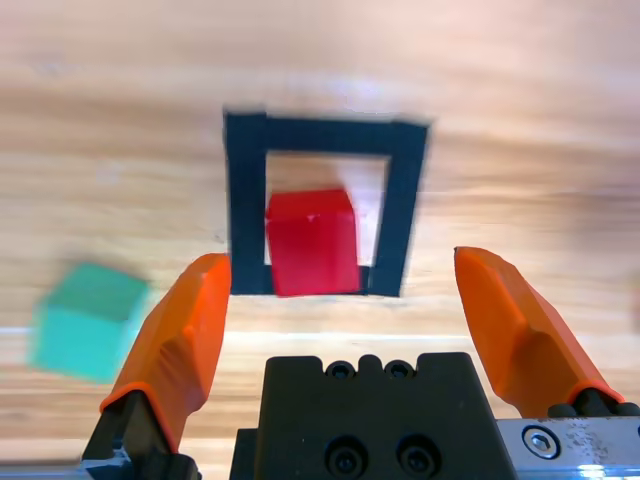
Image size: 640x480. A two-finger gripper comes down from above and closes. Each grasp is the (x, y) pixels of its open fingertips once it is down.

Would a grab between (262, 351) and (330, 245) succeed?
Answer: No

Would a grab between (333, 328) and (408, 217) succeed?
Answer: No

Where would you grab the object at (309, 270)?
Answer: [[251, 238], [369, 227]]

